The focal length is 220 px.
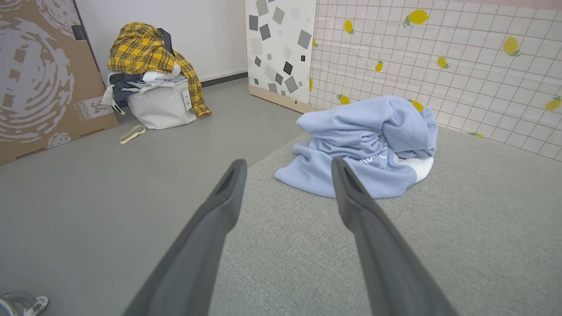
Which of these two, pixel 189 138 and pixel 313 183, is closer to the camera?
pixel 313 183

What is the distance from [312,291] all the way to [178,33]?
1771 mm

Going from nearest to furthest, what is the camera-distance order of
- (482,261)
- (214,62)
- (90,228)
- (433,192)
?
1. (482,261)
2. (433,192)
3. (90,228)
4. (214,62)

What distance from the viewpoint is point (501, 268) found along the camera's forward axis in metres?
0.20

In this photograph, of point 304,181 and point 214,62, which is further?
point 214,62

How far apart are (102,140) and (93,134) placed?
0.11 metres

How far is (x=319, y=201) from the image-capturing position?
0.28 metres

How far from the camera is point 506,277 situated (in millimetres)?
190

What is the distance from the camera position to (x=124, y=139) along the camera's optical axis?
3.697 feet

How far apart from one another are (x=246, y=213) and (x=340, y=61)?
1.00 meters

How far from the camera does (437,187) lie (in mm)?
290

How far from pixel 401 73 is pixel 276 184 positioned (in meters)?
0.87

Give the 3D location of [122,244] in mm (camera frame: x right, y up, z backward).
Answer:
(-477, -286, -630)

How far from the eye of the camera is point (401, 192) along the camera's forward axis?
11.13 inches

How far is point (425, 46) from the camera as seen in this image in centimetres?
80.8

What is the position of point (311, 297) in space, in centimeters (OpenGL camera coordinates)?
(3.0, -13.7, -19.6)

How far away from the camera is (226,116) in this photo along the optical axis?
1358mm

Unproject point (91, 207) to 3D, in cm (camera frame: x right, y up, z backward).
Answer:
(-68.0, -20.7, -74.4)

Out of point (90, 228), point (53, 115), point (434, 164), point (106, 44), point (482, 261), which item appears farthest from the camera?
point (106, 44)

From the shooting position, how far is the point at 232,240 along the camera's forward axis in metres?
0.26

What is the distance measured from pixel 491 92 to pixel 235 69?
69.73 inches

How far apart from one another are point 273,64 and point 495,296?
1376 mm

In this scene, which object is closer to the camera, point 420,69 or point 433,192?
point 433,192
